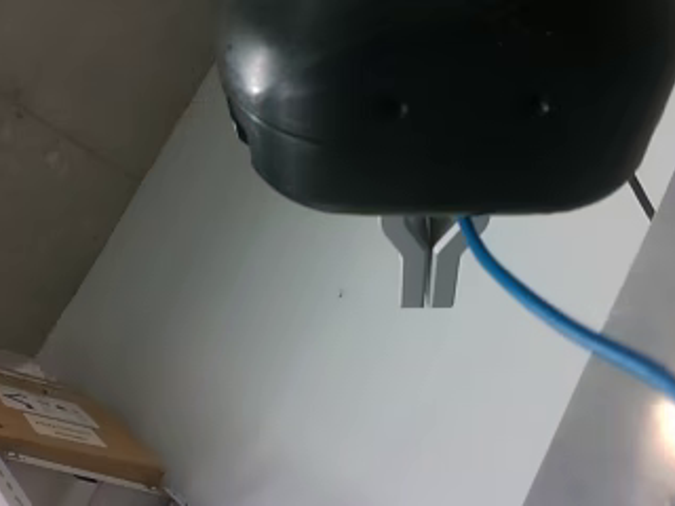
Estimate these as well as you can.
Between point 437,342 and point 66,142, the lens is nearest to point 437,342.
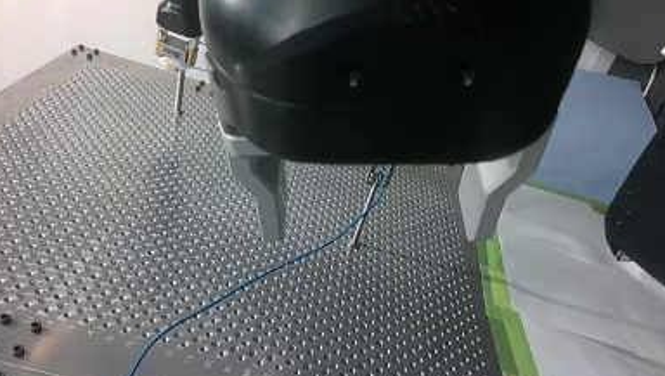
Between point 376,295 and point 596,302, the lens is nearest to point 376,295.
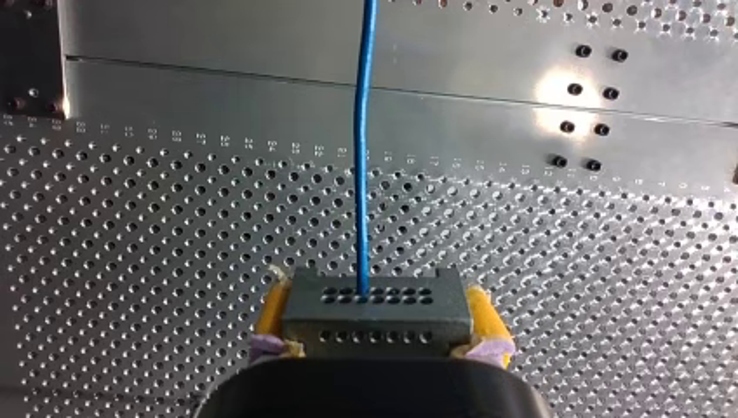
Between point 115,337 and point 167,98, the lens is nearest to point 167,98.
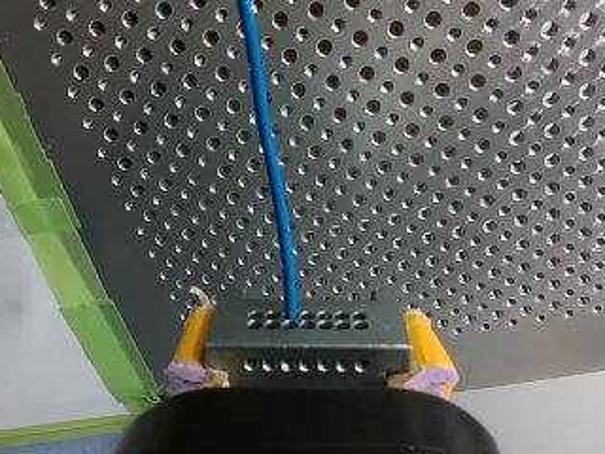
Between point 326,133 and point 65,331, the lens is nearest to point 326,133.
